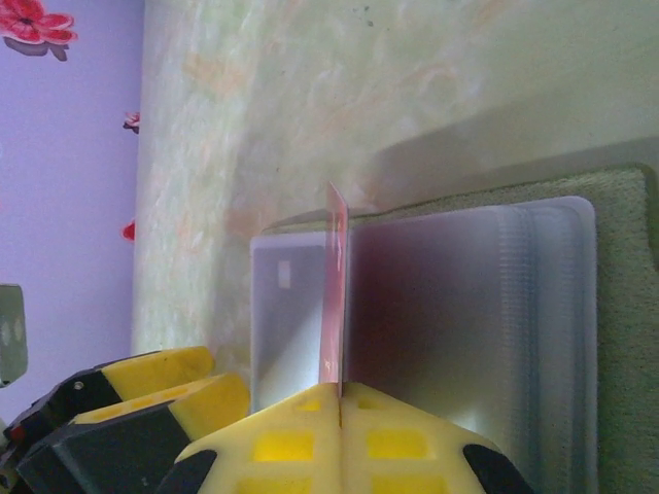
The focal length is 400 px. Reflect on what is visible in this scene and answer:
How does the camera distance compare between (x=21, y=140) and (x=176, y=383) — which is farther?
(x=21, y=140)

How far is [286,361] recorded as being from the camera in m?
0.159

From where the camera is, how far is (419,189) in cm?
11.8

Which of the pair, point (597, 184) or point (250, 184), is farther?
point (250, 184)

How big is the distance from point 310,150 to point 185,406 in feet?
0.367

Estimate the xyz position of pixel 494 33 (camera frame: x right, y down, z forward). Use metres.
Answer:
(0.041, -0.054, 0.099)

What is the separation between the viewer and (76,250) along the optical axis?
22.92 inches

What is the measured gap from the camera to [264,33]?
0.217m

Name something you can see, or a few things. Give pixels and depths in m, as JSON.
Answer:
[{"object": "red credit card", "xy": [334, 294], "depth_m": 0.131}]

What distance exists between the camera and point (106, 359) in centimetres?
59.6

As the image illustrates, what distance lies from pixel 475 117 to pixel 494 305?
50 mm

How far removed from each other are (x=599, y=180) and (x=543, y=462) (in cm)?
5.6

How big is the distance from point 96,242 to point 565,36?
65.4 centimetres

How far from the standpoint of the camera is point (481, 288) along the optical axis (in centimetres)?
8.5

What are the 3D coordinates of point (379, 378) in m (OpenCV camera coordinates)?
(0.013, 0.037, 0.115)

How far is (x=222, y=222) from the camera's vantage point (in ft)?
0.840

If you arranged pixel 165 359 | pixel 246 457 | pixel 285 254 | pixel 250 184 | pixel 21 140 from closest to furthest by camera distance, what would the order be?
pixel 246 457, pixel 285 254, pixel 250 184, pixel 165 359, pixel 21 140

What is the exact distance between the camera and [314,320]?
5.57 inches
